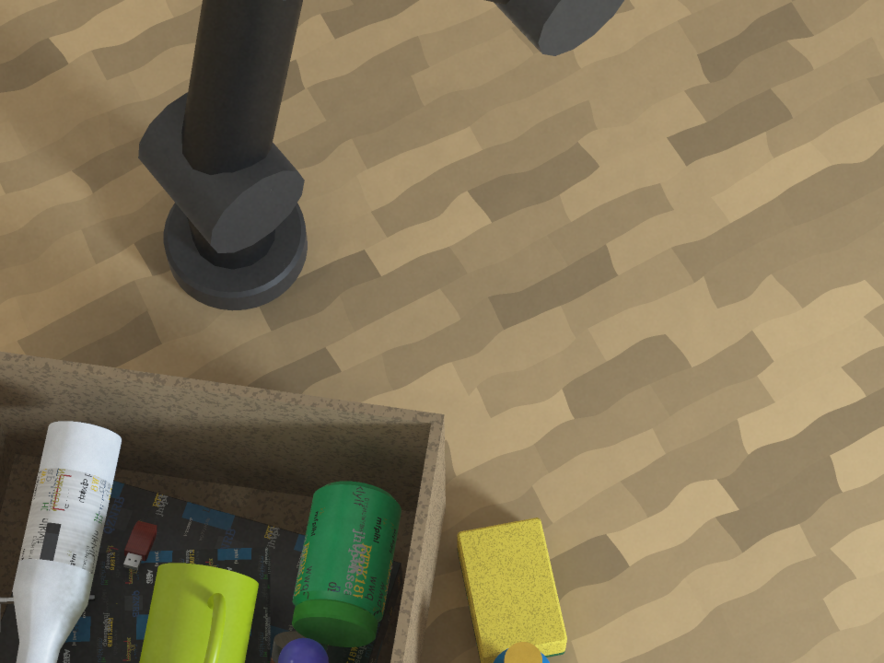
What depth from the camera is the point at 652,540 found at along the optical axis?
6.180 ft

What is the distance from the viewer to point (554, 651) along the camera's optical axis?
5.991 ft

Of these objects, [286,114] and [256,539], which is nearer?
[256,539]

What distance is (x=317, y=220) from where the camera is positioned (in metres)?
2.018

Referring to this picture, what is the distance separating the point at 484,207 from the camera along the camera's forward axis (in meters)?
2.022

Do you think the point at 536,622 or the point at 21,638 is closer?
the point at 21,638

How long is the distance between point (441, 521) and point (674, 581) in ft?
0.693

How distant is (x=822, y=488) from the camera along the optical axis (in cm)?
190.3

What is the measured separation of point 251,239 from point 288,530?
26.0 cm

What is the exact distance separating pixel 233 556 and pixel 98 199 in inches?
17.91

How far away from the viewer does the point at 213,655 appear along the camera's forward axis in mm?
1594

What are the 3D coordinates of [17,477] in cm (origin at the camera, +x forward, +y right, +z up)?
(190.9, -38.1, -13.1)

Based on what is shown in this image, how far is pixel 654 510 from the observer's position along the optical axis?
1895 millimetres

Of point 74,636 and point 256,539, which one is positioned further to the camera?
point 256,539

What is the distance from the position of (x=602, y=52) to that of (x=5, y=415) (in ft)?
2.260

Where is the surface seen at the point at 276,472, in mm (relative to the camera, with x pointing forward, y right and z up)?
(1856, -144, -123)

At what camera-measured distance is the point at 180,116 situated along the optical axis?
1.830m
